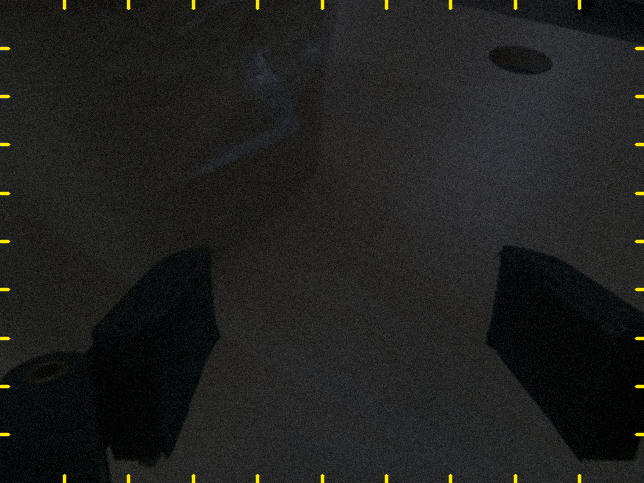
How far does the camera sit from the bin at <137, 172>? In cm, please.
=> 14.7 cm
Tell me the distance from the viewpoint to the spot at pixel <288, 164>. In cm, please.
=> 23.2 cm
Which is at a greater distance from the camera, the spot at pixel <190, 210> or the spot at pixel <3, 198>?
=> the spot at pixel <3, 198>
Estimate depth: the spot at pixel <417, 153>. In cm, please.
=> 27.7 cm
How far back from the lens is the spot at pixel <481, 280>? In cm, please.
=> 21.6 cm
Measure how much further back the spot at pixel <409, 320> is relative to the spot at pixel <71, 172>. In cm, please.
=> 4.4 cm
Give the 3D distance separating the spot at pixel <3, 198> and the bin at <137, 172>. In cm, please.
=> 15.8 cm
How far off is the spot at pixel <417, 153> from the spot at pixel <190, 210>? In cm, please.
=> 15.5 cm
